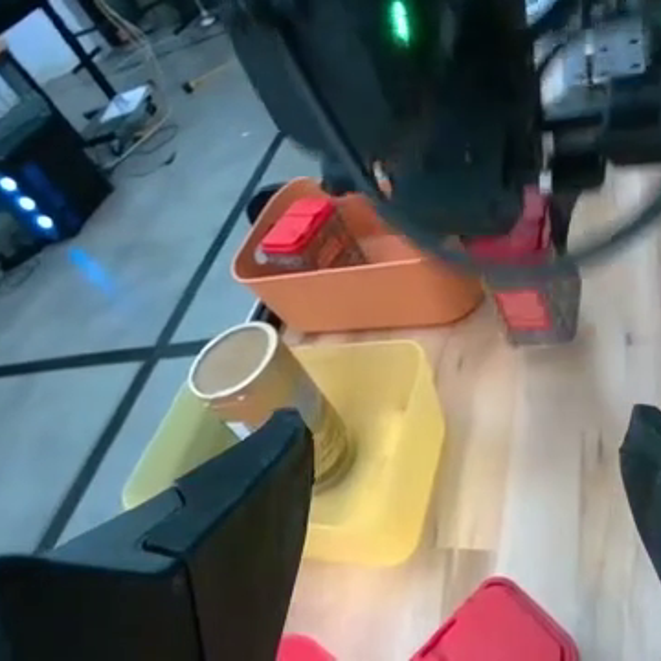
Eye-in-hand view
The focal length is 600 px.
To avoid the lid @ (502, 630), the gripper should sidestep left.
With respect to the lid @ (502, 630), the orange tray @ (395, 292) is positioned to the left in the frame.
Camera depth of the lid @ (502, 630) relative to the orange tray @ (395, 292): closer.
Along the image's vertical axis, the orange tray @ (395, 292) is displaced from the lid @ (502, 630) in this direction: up.
